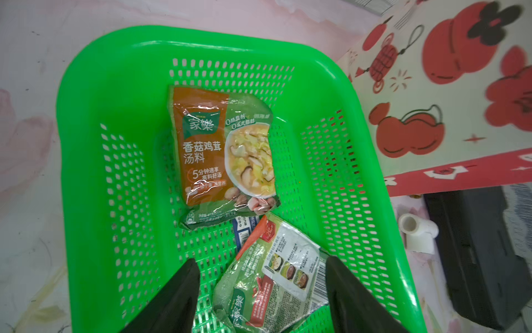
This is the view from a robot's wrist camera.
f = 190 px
Input: What move in the gripper's own frame would carry the fingertips to the packet at [270, 289]? Round it. Reply in plain English.
Output: Should be 1 cm to the right, 14 cm down and 7 cm forward.
Input: Is the green basket at [128, 246] rightward of where the gripper currently is?
Output: no
Input: If we only count the gripper's forward direction, how far is the green basket at [128, 246] from the fingertips? Round it. Tell me briefly.
Output: Close to 4 cm.
